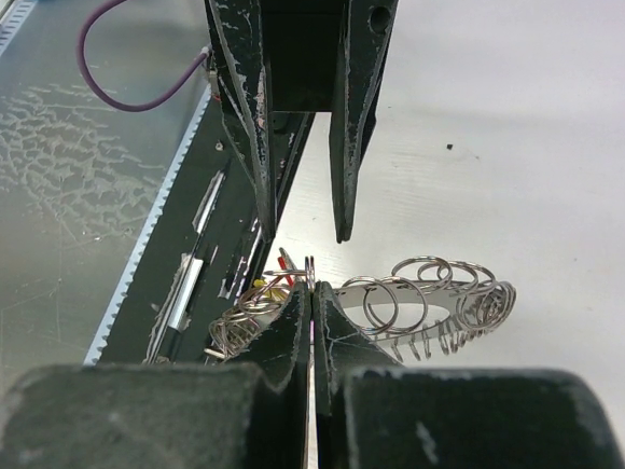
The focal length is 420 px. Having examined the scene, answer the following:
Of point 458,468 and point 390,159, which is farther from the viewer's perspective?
point 390,159

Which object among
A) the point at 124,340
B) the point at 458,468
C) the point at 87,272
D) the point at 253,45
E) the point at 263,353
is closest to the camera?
the point at 458,468

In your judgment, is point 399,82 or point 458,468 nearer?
point 458,468

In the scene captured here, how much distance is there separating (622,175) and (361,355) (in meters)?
0.409

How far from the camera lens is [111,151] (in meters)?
0.490

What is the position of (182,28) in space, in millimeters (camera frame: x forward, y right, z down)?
(559, -172, -272)

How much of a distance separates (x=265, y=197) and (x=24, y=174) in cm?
47.2

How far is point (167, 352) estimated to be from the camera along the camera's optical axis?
38.1 centimetres

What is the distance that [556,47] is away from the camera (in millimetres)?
445

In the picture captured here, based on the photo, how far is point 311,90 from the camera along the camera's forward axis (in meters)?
0.183

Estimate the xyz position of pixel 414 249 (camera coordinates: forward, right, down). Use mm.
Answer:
(383, 93, 14)

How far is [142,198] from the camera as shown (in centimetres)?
45.4

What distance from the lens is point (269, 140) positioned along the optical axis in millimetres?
157

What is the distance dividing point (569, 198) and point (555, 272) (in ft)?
0.241

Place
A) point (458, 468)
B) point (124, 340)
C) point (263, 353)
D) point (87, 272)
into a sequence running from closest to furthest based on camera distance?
point (458, 468) < point (263, 353) < point (124, 340) < point (87, 272)

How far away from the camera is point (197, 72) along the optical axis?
51.8cm

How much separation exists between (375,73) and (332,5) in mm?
30

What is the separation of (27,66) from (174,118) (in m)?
0.260

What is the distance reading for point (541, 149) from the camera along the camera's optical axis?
40.0 centimetres

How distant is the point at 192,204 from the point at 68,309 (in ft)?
0.522

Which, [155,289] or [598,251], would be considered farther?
[155,289]

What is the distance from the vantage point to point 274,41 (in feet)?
0.538

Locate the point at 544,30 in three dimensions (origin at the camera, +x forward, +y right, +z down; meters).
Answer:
(0.457, 0.255, -0.224)
